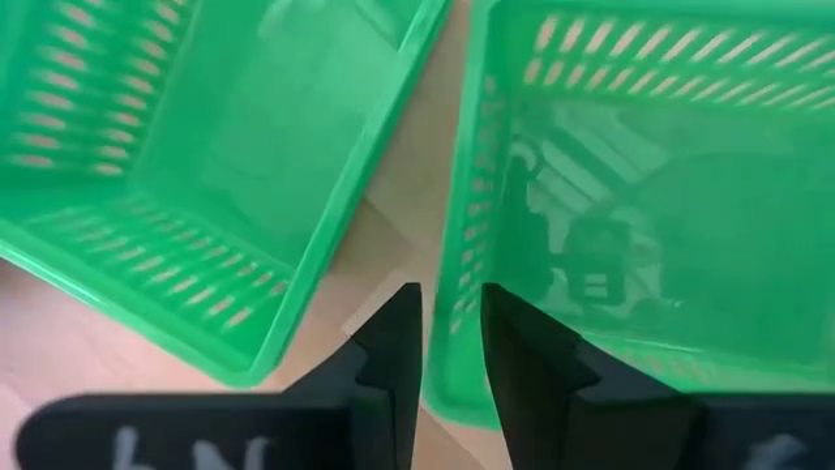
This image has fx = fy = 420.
What lateral offset separates the basket at 201,111 from the gripper's fingertips in mm? Number only. Positive means right. -> -100
What distance separates the basket at 201,111 from the camera in mm? Number only. -> 175
In the wrist-mounted camera's frame, is an up or a down shift needed to point at the basket at 201,111? -> up
